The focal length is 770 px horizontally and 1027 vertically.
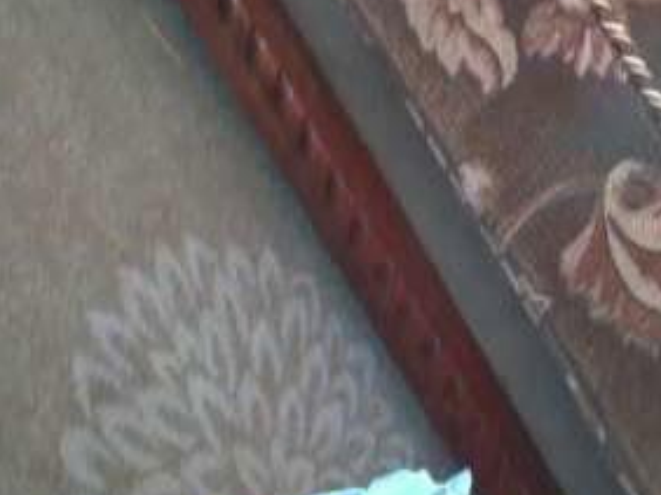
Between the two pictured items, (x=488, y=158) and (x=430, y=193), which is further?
(x=430, y=193)

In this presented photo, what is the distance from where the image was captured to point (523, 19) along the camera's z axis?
1.825 feet

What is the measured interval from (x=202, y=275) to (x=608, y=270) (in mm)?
378

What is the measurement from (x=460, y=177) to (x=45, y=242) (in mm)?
343

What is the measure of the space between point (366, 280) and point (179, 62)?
27.2cm

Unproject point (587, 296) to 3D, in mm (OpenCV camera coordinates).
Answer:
(206, 29, 598)

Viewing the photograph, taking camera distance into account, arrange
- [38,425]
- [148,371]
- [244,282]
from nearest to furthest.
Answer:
[38,425]
[148,371]
[244,282]

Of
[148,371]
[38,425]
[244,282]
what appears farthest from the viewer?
[244,282]

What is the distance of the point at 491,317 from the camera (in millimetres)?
725

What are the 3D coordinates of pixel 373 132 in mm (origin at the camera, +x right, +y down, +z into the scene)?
(42, -80, 716)

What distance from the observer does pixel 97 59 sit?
757 millimetres

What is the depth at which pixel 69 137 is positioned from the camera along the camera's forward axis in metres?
0.702

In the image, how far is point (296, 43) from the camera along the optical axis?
0.722 m

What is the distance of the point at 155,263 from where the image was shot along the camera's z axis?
2.352 ft

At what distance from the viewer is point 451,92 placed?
58.6cm

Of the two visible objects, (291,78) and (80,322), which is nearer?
(80,322)

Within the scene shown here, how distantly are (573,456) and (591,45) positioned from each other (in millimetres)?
333

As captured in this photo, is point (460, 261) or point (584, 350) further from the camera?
point (460, 261)

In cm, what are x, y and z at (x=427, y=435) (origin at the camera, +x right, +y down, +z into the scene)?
(11.7, 16.7, 89.5)

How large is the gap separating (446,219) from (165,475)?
0.987ft

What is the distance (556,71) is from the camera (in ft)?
1.837

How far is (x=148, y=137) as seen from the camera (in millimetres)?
766

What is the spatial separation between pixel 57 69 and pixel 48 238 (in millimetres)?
134
